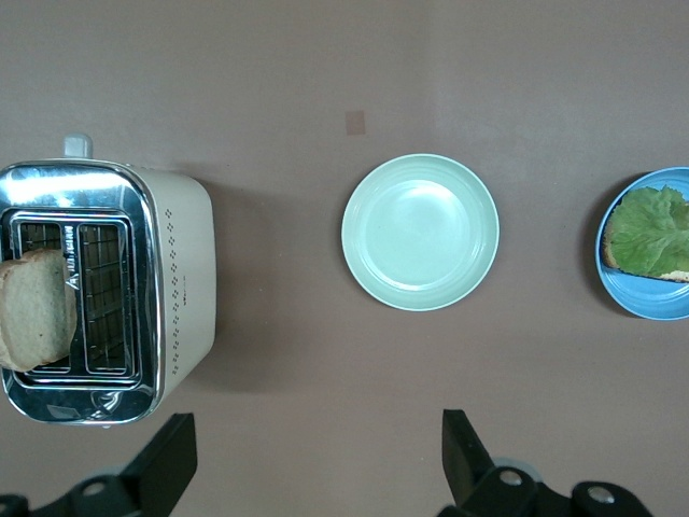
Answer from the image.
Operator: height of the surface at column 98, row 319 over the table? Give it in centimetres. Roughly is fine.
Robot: 16 cm
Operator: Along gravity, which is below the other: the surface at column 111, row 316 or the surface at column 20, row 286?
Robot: the surface at column 111, row 316
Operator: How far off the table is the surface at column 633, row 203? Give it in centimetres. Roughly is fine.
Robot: 3 cm
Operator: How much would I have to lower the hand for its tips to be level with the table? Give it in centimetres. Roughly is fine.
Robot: 40 cm
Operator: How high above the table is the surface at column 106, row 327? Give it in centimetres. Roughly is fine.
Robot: 15 cm
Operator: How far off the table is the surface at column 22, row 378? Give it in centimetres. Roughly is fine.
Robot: 18 cm
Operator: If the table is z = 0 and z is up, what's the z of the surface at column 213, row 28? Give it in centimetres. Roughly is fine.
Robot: 0 cm
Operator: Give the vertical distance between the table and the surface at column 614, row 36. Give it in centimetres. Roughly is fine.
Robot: 0 cm
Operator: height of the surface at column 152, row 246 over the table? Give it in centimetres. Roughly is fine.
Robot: 18 cm
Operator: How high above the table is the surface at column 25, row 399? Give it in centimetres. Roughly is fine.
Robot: 18 cm
